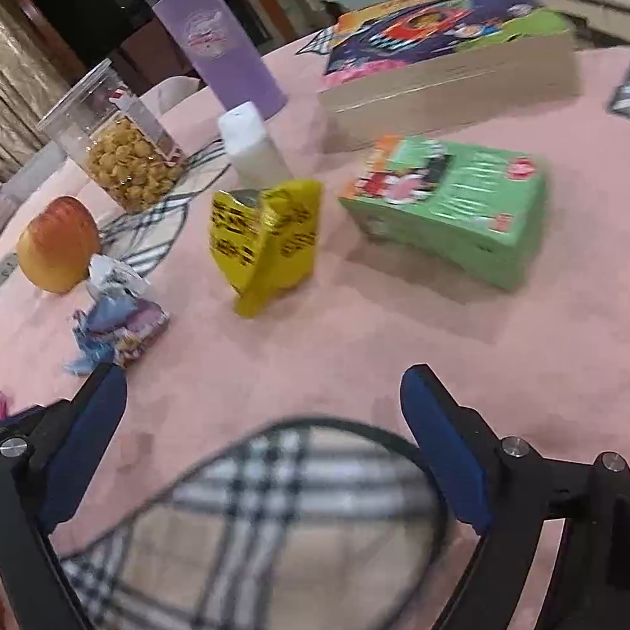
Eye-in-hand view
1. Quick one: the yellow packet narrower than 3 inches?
Yep.
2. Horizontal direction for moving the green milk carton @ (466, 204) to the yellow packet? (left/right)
Left.
